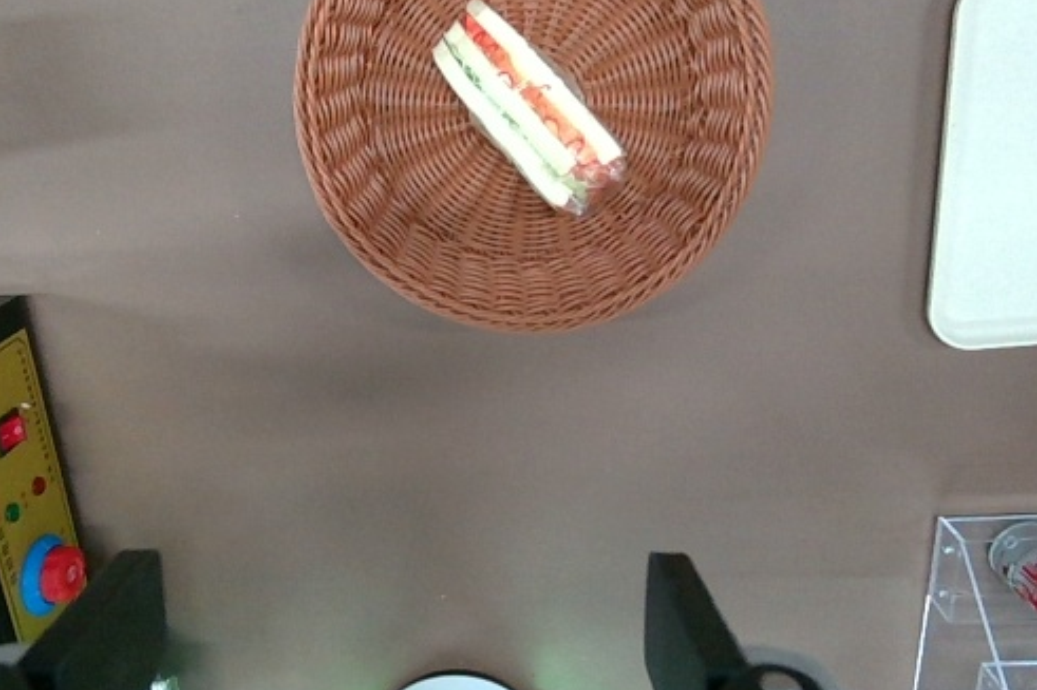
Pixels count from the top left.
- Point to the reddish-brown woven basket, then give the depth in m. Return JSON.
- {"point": [362, 186], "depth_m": 0.55}
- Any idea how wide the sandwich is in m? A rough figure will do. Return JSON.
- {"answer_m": 0.05}
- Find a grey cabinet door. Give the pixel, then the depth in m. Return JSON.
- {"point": null, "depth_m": null}
